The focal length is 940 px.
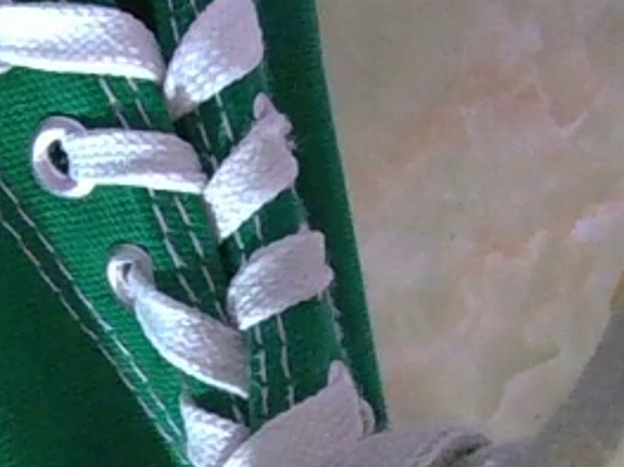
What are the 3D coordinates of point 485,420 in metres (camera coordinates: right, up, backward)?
(0.038, -0.041, -0.204)

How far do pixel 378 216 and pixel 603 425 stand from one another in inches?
4.23

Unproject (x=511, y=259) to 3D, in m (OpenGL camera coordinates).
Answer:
(0.044, -0.006, -0.213)

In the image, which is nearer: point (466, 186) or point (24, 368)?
point (24, 368)

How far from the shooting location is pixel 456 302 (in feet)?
0.660

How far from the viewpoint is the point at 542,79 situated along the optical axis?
22.2 centimetres

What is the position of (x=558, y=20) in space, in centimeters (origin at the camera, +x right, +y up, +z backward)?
(5.7, 4.9, -22.8)

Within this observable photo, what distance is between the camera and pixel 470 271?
0.204m

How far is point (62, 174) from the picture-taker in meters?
0.109

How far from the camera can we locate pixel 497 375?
0.681ft

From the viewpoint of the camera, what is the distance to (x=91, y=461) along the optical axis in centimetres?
10.8

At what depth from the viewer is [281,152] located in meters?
0.109

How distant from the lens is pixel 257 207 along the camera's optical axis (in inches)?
4.20

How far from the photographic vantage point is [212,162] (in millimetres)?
108

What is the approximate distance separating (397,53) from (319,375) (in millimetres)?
105

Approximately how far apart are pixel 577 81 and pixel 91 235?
0.509 feet

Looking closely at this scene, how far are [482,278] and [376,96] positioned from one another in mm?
47

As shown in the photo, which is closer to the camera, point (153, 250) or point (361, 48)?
point (153, 250)
